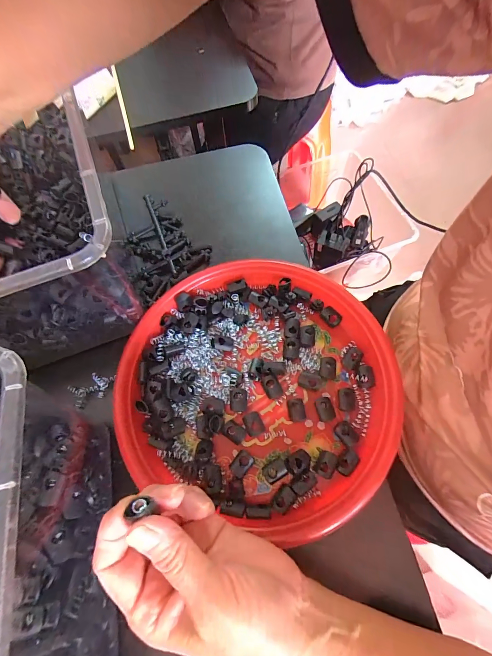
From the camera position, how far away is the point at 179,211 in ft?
1.59

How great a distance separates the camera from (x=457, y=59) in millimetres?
173

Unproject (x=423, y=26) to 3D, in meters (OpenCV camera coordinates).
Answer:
(0.092, -0.156, 0.157)

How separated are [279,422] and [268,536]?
0.276ft

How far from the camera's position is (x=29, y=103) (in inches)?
8.33

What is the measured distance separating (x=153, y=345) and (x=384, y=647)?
0.864ft

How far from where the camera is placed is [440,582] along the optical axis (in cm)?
75.8

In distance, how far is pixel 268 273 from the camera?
30.7 centimetres

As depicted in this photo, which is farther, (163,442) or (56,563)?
(163,442)

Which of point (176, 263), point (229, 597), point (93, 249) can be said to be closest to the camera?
point (229, 597)

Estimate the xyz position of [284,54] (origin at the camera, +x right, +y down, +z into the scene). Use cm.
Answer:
(7.5, -52.3, 58.0)

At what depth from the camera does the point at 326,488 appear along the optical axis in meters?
0.24

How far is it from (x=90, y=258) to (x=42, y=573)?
7.24 inches

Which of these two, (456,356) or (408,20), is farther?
(456,356)

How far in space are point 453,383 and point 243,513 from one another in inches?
8.36

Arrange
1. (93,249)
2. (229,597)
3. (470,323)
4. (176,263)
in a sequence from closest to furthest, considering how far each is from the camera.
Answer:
1. (229,597)
2. (93,249)
3. (470,323)
4. (176,263)

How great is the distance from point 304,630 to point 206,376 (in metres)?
0.18

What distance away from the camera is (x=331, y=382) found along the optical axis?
28.0 cm

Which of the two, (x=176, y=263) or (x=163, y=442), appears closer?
(x=163, y=442)

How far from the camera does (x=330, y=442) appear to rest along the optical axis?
258 millimetres

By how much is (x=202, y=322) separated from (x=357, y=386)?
0.16 m

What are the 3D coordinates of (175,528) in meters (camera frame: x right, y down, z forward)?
(-0.036, 0.103, 0.156)

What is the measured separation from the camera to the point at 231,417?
27.4cm
